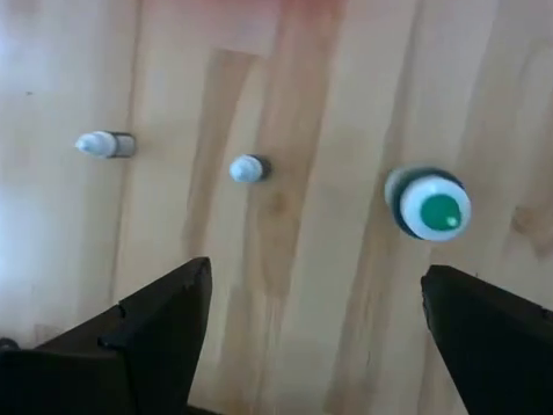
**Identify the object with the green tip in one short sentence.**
It looks like a small bottle with a white top and a green cap.

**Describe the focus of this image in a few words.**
Soft and slightly blurry.

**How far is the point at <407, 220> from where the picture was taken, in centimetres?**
I'd estimate 14.1 cm.

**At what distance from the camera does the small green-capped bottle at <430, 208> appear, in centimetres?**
Roughly 13.7 cm.

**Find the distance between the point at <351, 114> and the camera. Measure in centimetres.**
The point at <351, 114> sits about 23.2 cm away.

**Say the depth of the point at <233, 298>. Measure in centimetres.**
Estimated at 26.3 cm.

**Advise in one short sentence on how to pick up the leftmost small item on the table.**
Close the gripper gently across its narrow sides, as it is small and could roll or slip.

